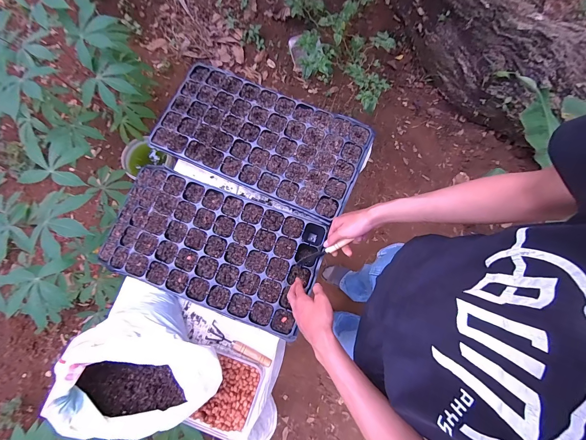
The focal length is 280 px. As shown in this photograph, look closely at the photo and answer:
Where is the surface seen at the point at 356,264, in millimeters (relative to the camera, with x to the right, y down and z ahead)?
(311, 216, 1389)

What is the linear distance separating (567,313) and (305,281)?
0.477 m

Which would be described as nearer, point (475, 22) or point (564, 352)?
point (564, 352)

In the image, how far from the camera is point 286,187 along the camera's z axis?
0.693 metres

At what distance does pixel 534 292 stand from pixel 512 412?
0.101m

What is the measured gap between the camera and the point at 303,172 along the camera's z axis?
69.9cm

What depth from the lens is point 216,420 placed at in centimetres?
59.8

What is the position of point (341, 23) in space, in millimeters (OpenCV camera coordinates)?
(178, -722, 1047)

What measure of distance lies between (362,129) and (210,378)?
0.641m

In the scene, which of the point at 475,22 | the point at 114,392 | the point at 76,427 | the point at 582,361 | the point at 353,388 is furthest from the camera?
the point at 475,22

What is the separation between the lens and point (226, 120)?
2.431 feet

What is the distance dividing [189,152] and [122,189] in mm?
481

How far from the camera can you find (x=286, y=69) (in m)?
1.622

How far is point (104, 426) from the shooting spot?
18.81 inches

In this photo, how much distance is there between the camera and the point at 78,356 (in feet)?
1.698

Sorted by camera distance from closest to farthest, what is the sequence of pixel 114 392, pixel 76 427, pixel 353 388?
1. pixel 353 388
2. pixel 76 427
3. pixel 114 392

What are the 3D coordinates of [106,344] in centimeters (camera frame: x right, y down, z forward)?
(-34.7, 23.2, 52.9)

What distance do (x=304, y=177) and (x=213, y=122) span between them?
28.3 centimetres

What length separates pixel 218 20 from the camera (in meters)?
1.652

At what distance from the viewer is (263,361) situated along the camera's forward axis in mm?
636

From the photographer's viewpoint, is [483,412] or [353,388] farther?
[353,388]

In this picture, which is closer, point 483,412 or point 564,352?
point 564,352

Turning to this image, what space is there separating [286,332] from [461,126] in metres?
1.741
